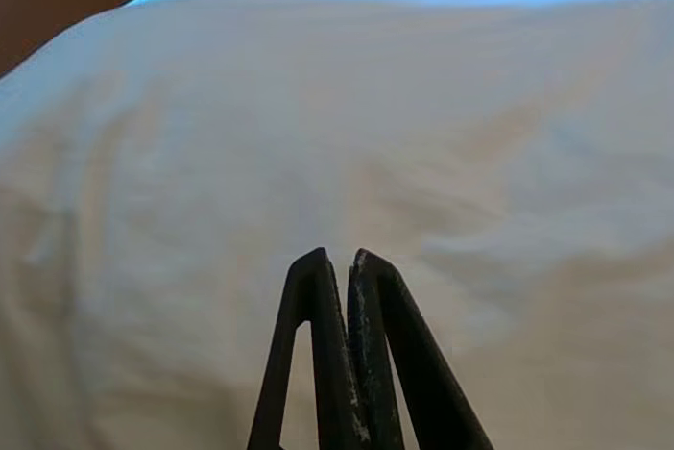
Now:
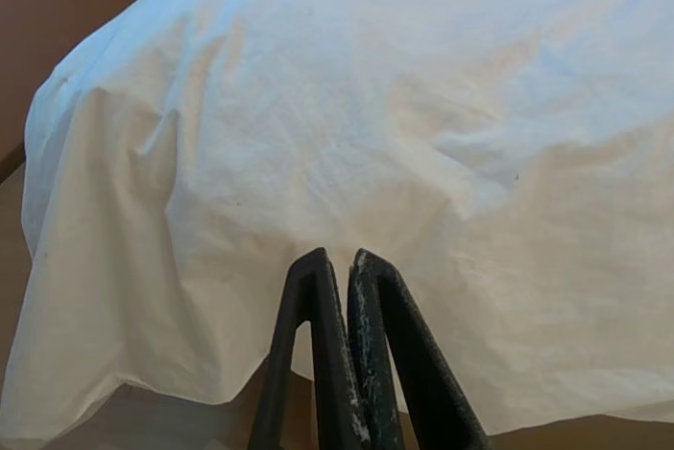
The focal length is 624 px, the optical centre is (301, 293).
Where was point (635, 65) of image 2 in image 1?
out of view
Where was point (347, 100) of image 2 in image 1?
[296, 195]
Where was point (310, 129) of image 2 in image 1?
[247, 234]
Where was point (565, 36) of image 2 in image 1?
[583, 98]
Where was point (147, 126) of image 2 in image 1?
[36, 227]
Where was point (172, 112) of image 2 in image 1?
[67, 211]
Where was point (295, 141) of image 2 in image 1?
[227, 251]
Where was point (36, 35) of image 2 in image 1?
out of view
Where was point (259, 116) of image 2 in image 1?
[180, 217]
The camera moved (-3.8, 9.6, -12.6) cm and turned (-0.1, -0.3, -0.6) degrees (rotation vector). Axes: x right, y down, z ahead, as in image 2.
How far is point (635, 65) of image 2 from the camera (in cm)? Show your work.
Same point in image 1: out of view, so can't triangulate
Depth ≈ 52.1 cm
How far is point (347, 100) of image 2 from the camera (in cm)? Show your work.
Same point in image 1: (296, 195)
Lens distortion: small
Without the rotation = (296, 195) rotated by (0.1, 0.3, 0.6) degrees = (300, 194)
Shift in y = 194 − 100 = 94 px
Pixels from centre = 194 − 293 = -99 px
Depth = (focal length × move down − pixels from centre × move ahead) ÷ shift = (624 × 9.6 − (-99) × (-12.6)) ÷ 94 = (5990.4 − 1247.4) ÷ 94 = 4743 ÷ 94 = 50.5 cm
